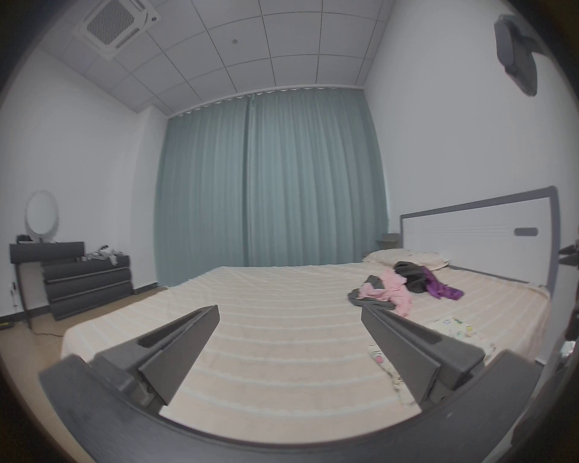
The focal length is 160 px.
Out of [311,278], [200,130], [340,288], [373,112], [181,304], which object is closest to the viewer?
[181,304]

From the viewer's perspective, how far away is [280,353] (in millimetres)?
363

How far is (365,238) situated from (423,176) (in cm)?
98.1

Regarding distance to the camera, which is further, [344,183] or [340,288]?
[344,183]

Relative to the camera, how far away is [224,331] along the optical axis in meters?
0.465

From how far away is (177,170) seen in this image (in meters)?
1.936

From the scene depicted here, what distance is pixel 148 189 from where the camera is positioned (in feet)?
5.934

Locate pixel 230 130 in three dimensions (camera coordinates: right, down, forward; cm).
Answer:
(-81.2, -142.9, 190.2)

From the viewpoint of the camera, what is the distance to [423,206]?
1122 mm

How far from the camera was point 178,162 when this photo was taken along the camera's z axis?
194.1 cm

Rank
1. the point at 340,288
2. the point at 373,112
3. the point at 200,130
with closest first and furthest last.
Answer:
the point at 340,288, the point at 373,112, the point at 200,130

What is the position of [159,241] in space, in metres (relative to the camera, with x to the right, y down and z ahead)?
(-1.890, 0.148, 1.915)

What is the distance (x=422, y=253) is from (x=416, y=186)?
658 millimetres

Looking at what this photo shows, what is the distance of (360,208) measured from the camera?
1.800 meters

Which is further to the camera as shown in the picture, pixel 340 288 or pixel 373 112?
pixel 373 112

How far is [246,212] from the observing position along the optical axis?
186.7 centimetres

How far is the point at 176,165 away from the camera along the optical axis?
6.370ft

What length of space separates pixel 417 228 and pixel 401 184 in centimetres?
53.4

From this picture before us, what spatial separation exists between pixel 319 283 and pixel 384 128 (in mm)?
1997

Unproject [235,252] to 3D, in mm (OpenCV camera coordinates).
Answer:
(-631, 252, 1828)

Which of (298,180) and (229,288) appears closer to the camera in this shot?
(229,288)

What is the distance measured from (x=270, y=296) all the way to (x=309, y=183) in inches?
55.64

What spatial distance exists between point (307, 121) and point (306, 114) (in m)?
0.128
